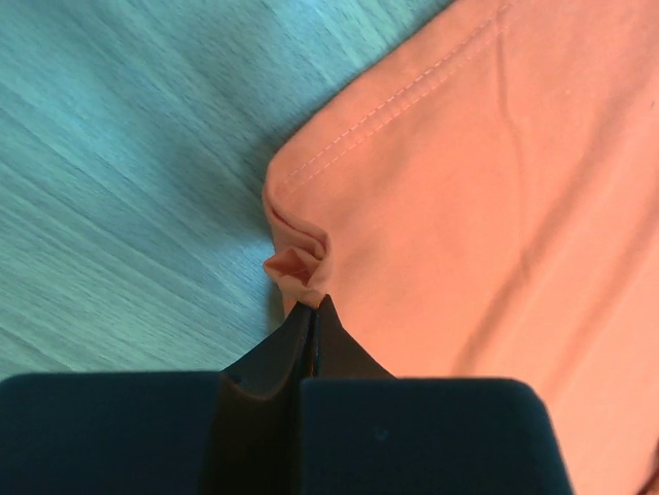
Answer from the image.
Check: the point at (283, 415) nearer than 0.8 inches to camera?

No.

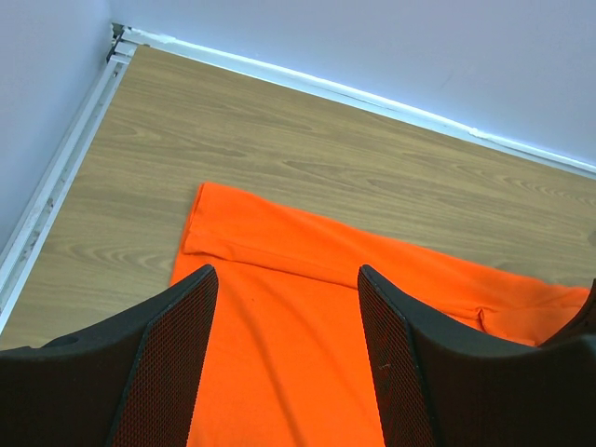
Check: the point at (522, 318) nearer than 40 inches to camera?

Yes.

